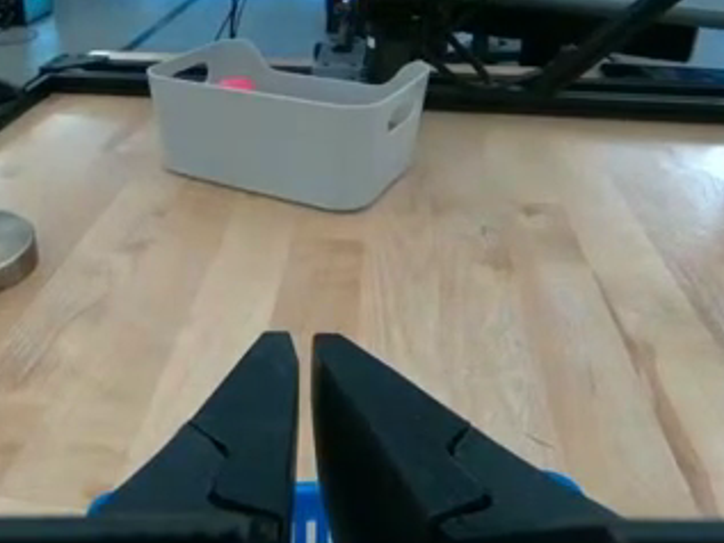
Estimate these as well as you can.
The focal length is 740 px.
[INFO] estimated depth of the spot at x=562, y=354 (mm): 415
[INFO] depth reading for the spot at x=464, y=295 (mm): 458
[INFO] measured distance the spot at x=448, y=441 to the spot at x=562, y=354 (mm): 354
[INFO] the spot at x=382, y=439 camera depth (mm): 75
[INFO] the spot at x=368, y=331 depth value (mm): 419
[INFO] straight-line distance the spot at x=464, y=295 to the spot at x=382, y=439 (mm): 388
